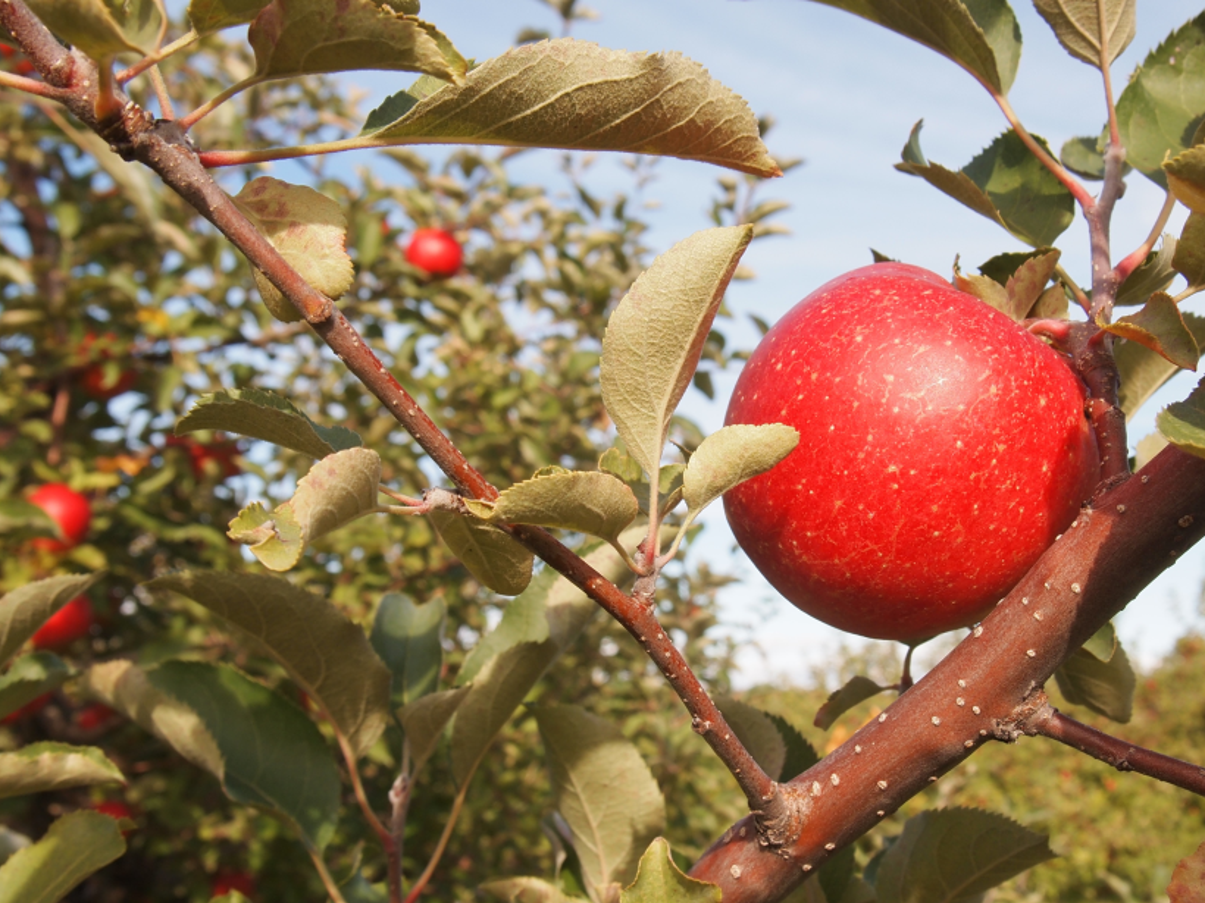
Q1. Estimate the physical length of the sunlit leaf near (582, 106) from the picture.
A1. roughly 3in

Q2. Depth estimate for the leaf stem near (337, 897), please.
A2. roughly 13in

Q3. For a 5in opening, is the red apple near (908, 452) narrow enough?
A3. yes

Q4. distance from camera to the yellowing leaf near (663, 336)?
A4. roughly 9in

